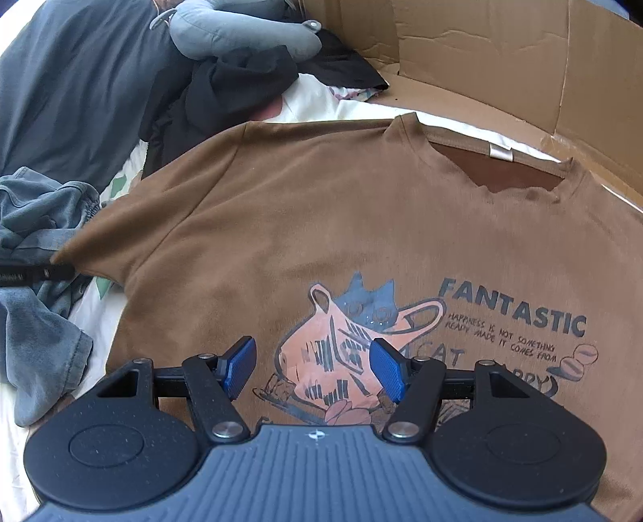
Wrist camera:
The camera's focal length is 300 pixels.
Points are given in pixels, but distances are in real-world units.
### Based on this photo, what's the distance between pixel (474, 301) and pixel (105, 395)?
20.8 centimeters

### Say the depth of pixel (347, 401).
17.4 centimeters

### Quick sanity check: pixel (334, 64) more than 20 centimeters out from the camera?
yes

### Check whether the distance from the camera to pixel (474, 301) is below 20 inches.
yes

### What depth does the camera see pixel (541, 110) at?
29.1 centimeters

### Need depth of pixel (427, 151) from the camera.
27.5 centimeters

